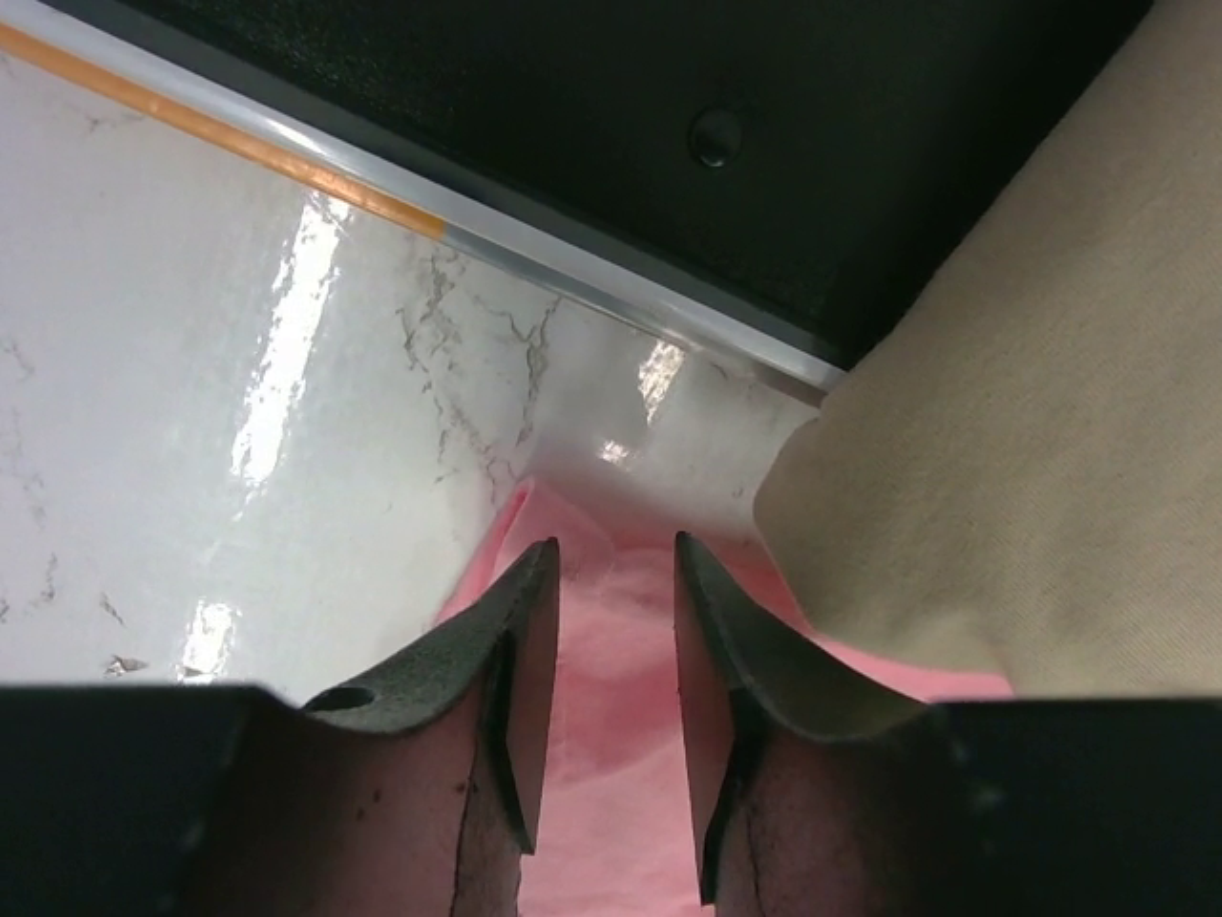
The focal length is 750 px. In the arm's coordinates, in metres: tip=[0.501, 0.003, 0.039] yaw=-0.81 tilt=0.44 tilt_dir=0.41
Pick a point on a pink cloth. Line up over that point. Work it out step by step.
Pink cloth: pixel (617, 858)
Going straight down, the gripper lands at: (597, 494)
Gap right in the picture ≈ 0.004 m
Gap up in the picture ≈ -0.138 m
Picture right, in the arm's axes = (cos(yaw), sin(yaw)) = (cos(-0.81), sin(-0.81)) = (0.689, -0.724)
Picture up, in the arm's axes = (-sin(yaw), cos(yaw)) = (0.724, 0.689)
Move = gap right × picture right + gap up × picture up = 0.004 × (0.689, -0.724) + (-0.138) × (0.724, 0.689) = (-0.097, -0.098) m
Goal = tip + move = (0.501, 0.003) + (-0.097, -0.098) = (0.404, -0.095) m
Distance to move = √((-0.097)² + (-0.098)²) = 0.138 m
Already lined up (within 0.02 m)? 0.138 ≥ 0.02, so no
